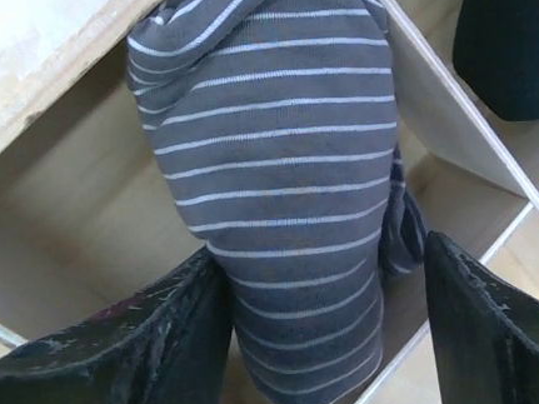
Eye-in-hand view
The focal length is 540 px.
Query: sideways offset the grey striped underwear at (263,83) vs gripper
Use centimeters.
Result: Left 1.3 centimeters
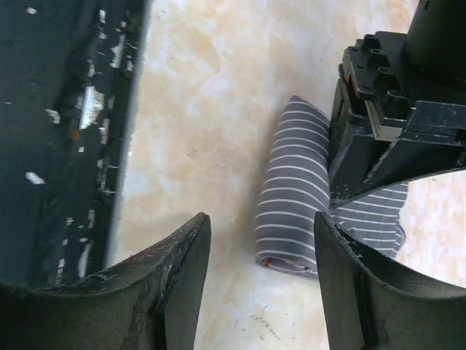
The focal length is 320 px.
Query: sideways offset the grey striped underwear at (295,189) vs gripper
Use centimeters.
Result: Right 1.7 centimeters
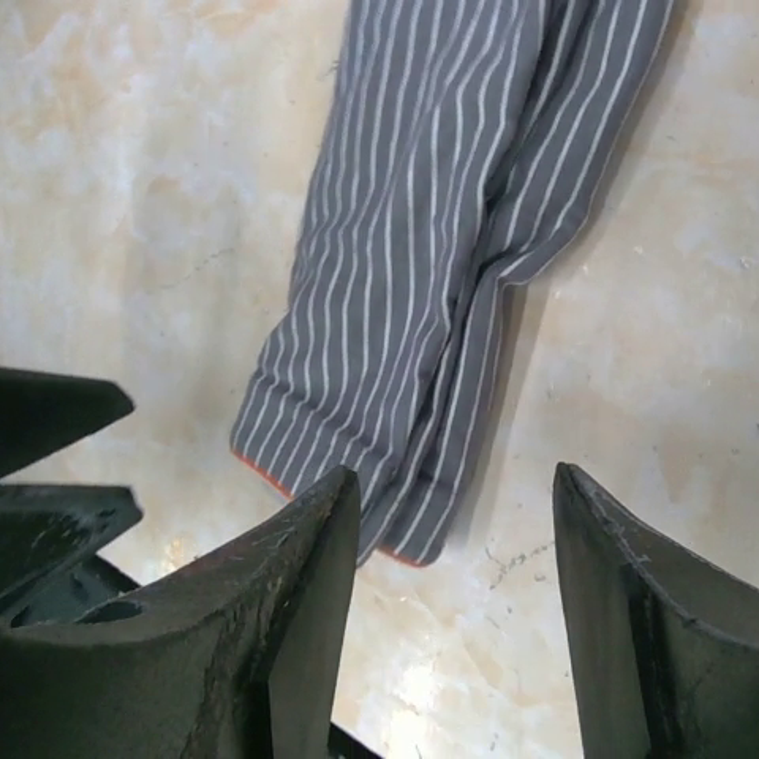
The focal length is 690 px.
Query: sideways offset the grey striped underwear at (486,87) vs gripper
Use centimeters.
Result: Right 0.7 centimeters
